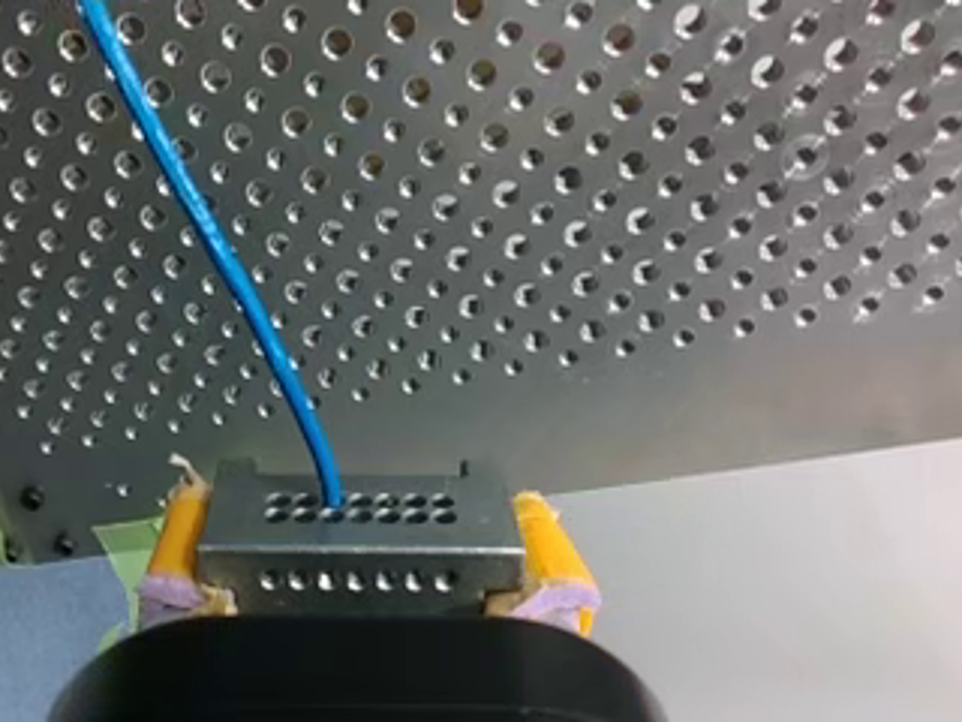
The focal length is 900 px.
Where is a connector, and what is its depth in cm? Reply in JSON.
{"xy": [356, 570], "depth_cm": 11.3}
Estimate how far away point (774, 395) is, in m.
0.336
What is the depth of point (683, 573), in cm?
39.9
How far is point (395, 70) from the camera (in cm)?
27.7
